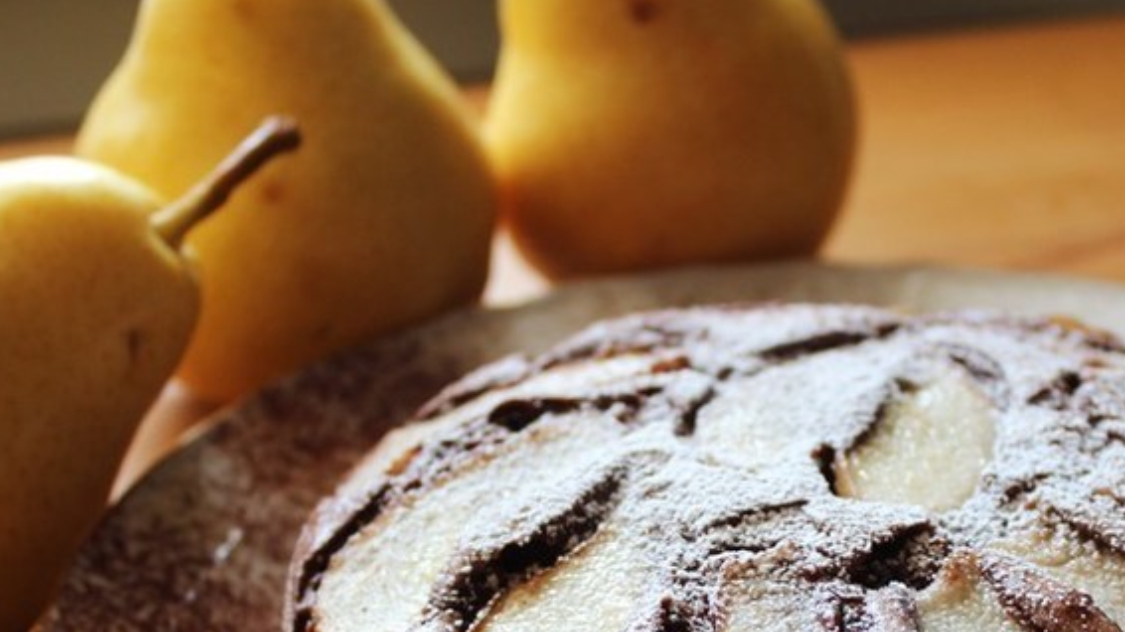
1. the pear stem, width
0.2 in
2. Measure how far the pear stem at (225,177) and the baked chocolate crust at (873,583) are from each other.
6.2 in
3. Give me the depth of the baked chocolate crust at (873,583).
17.4 in
4. How long is the pear stem, as best you can tell?
1.2 in
